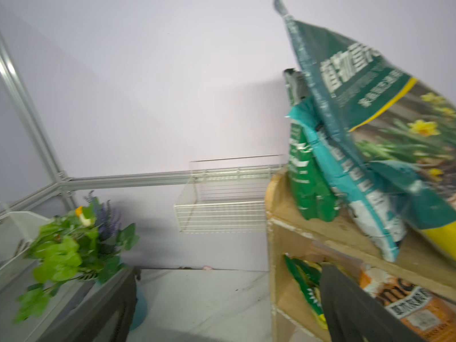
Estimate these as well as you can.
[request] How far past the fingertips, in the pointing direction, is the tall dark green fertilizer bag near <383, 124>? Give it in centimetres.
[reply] 14.7 centimetres
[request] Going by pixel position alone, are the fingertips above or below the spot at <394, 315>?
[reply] Above
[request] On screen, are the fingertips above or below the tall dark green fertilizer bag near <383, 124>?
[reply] Below
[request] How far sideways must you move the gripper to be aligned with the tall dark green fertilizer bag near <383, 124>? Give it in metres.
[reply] Right: 0.172 metres
